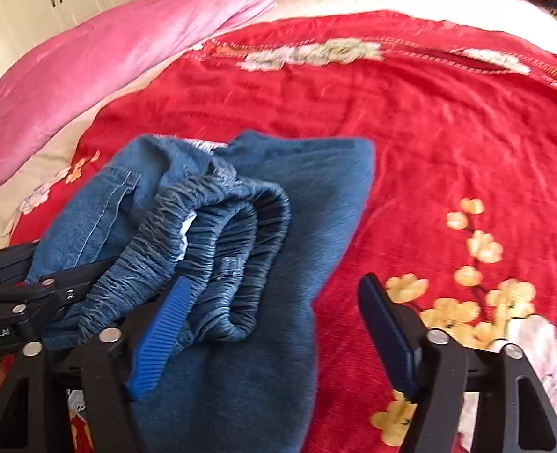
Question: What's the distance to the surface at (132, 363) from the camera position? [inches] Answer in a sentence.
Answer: I'd say 2.6 inches.

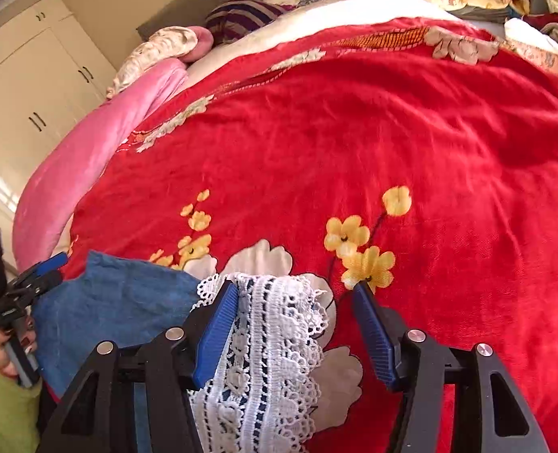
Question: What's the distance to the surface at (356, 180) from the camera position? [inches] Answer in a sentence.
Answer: I'd say 5.6 inches.

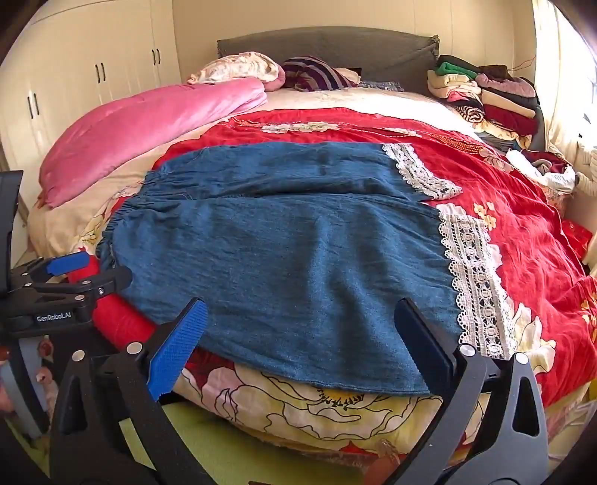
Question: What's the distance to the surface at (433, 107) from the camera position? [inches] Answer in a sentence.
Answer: I'd say 37.6 inches.

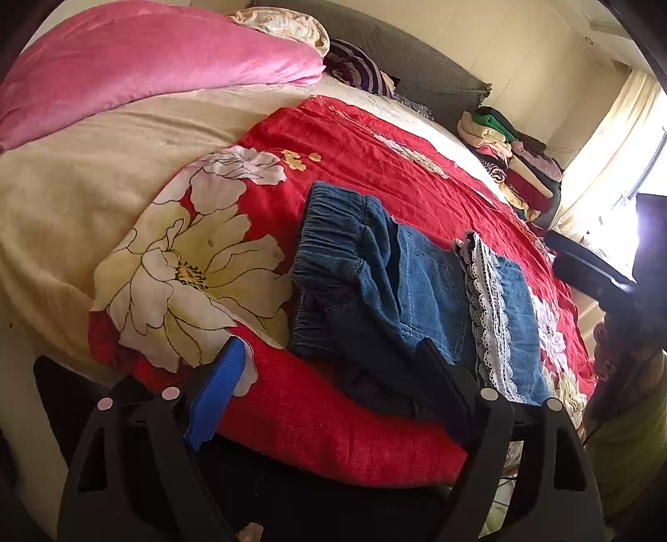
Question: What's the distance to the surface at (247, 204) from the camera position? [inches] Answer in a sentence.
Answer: I'd say 7.5 inches.

